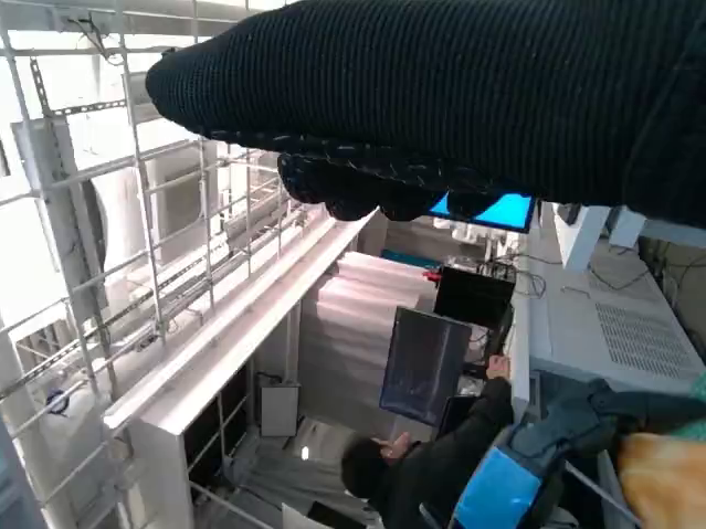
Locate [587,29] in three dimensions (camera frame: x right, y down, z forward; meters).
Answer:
(0.031, -0.032, 0.059)

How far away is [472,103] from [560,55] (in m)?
0.013

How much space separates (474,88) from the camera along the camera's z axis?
0.217ft

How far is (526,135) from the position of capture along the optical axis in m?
0.065

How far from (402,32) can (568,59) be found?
0.025m

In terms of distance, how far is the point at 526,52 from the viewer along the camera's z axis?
0.063 m

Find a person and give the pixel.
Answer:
(420, 468)

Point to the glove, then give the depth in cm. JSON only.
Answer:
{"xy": [463, 98], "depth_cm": 6.7}

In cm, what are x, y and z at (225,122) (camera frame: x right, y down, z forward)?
(-2.4, -2.7, 8.3)

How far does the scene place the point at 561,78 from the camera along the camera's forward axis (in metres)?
0.062

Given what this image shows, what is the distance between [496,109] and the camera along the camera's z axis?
0.216ft

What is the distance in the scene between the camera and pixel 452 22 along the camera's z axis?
6.7 centimetres

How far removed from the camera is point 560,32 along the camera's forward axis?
6.1cm

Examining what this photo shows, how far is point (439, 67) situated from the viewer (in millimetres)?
68
